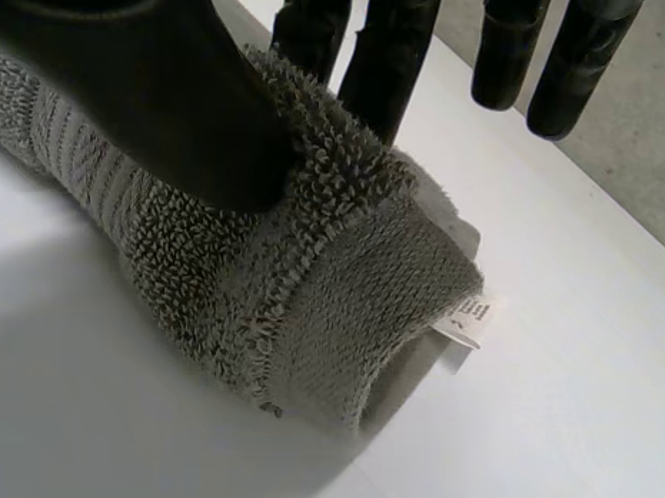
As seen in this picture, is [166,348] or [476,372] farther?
[476,372]

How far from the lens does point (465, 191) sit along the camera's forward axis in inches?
13.18

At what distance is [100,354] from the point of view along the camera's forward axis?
4.93 inches

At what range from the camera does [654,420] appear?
263mm

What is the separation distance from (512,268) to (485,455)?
133mm

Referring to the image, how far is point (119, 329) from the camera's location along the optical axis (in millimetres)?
132

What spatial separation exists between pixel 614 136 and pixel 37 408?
60.8 centimetres

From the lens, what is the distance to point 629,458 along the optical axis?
0.226 meters

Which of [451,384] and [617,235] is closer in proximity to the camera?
[451,384]

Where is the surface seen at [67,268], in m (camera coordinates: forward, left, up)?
(0.136, 0.064, -0.005)

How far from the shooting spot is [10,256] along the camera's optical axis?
0.130 m

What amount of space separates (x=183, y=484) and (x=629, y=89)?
595mm

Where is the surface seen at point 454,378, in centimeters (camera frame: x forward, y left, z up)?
(19.0, -4.1, -4.4)

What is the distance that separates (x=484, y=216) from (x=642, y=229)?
350mm

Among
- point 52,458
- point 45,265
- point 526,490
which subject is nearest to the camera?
point 52,458

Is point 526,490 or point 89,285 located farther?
point 526,490

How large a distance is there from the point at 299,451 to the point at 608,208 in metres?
0.504

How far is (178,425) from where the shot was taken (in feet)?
0.407

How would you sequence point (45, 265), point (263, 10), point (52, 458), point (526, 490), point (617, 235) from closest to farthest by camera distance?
point (52, 458), point (45, 265), point (526, 490), point (263, 10), point (617, 235)

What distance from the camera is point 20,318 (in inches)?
4.78

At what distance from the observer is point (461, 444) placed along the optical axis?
171mm

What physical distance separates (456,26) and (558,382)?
1.638 feet

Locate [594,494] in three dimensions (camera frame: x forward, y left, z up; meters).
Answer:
(0.196, -0.092, -0.086)
